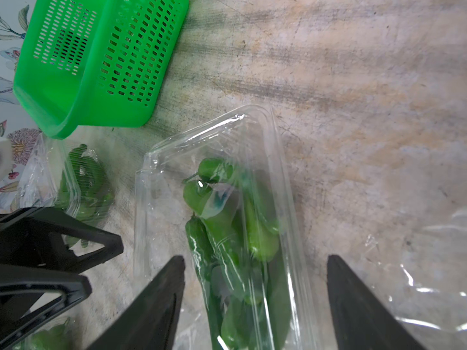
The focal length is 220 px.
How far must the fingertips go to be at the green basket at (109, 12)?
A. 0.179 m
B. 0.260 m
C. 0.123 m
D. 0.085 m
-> B. 0.260 m
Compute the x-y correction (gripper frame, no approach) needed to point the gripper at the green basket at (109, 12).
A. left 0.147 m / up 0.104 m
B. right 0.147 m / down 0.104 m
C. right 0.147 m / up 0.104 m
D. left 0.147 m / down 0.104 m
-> A. left 0.147 m / up 0.104 m
